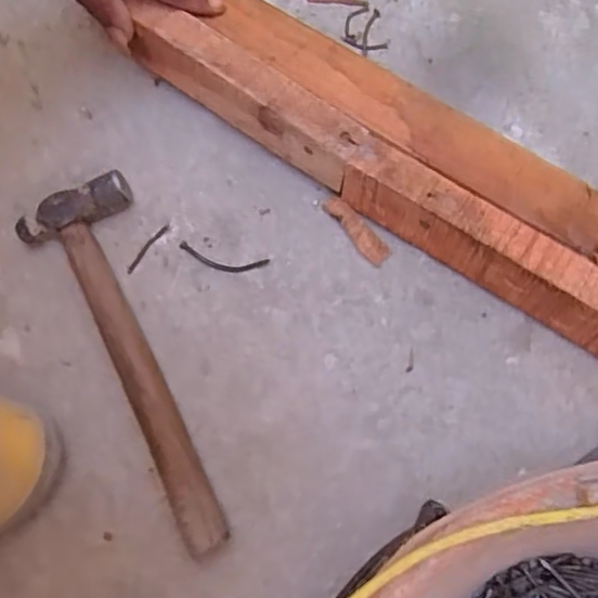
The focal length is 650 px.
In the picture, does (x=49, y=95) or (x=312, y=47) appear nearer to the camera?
(x=312, y=47)

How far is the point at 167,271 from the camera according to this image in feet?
1.714

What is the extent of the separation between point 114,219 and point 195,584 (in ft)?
0.905

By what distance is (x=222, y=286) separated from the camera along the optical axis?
0.515m

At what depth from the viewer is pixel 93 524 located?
1.628ft

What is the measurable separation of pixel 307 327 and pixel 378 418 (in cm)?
8.5

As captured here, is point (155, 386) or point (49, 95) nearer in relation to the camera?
point (155, 386)

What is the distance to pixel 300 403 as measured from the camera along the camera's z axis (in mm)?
491

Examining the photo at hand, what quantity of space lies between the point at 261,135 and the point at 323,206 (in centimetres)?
7.3

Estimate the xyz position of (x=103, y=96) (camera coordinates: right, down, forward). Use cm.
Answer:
(-16.4, -17.5, 55.5)

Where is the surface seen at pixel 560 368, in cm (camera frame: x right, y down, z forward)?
(19.3, 4.9, 47.2)

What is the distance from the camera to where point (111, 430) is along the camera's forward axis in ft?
1.664

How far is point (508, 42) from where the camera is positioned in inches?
20.47

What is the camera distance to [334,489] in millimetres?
480

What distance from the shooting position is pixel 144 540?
0.492 metres

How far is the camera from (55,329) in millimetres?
527

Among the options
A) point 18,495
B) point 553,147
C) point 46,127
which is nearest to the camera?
point 18,495

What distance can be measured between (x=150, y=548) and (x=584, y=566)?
0.967ft

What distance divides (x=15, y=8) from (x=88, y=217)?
23.0 cm

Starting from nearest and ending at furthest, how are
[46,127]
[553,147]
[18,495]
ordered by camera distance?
[18,495] → [553,147] → [46,127]

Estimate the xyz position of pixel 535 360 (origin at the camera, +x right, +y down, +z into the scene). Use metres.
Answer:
(0.177, 0.043, 0.476)

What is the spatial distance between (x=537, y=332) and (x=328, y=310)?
15.8cm

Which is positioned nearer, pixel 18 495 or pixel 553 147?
pixel 18 495
